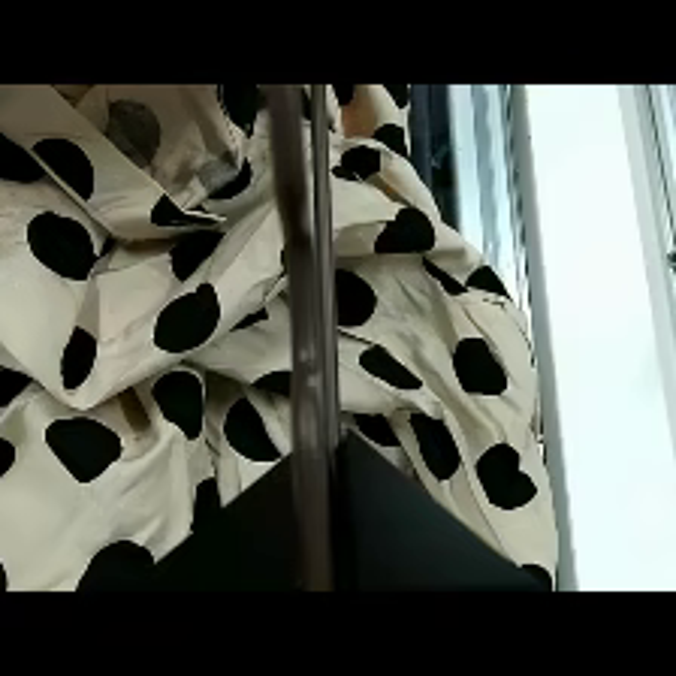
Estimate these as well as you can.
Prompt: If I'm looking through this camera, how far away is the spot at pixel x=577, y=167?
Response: 0.382 m

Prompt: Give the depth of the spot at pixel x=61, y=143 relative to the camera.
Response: 0.258 m

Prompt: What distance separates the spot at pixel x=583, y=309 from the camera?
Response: 0.355 m

